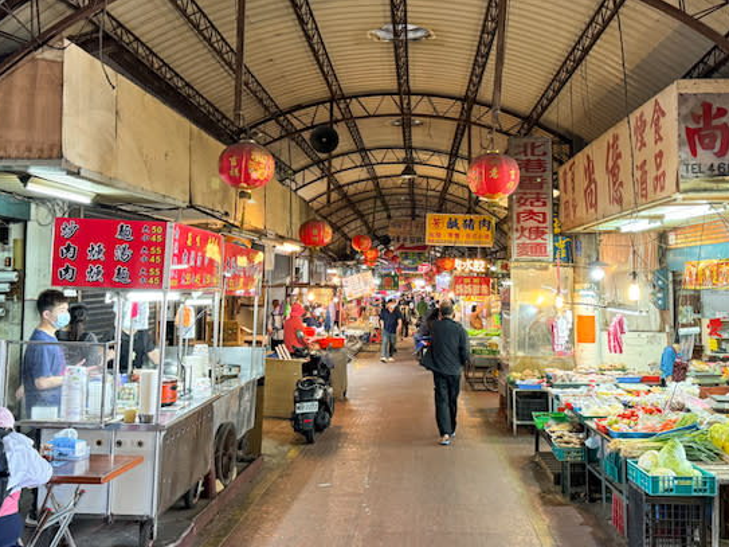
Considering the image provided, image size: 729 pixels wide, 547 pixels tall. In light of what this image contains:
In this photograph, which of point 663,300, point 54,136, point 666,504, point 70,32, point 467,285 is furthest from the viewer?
point 467,285

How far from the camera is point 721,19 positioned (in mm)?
7759

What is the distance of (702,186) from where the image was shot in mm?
6686

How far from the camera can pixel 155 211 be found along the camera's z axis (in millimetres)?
10837

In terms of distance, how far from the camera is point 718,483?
5.23 meters

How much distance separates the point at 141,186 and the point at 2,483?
15.9 feet

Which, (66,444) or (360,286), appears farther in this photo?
(360,286)

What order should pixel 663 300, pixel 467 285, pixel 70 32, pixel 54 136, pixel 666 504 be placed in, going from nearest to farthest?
pixel 666 504 < pixel 54 136 < pixel 70 32 < pixel 663 300 < pixel 467 285

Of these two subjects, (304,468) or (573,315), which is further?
(573,315)

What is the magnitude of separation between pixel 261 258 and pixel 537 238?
191 inches

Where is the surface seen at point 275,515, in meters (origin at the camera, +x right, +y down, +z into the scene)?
(-0.83, 2.31, 7.39)

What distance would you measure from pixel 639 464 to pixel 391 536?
2360mm

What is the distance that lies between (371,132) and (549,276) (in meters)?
7.75

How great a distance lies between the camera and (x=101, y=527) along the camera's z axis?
704cm

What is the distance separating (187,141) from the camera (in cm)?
1062

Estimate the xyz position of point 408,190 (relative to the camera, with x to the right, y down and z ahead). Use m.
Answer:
(1.72, -3.20, 28.34)

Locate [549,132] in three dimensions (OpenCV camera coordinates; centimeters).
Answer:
(387, -295, 1509)

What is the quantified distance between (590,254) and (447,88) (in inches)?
181

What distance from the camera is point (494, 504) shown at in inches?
302

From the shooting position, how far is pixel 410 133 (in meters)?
19.2

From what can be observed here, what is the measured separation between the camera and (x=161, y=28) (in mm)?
10597

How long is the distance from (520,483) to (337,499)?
85.3 inches

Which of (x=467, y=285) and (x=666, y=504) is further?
(x=467, y=285)
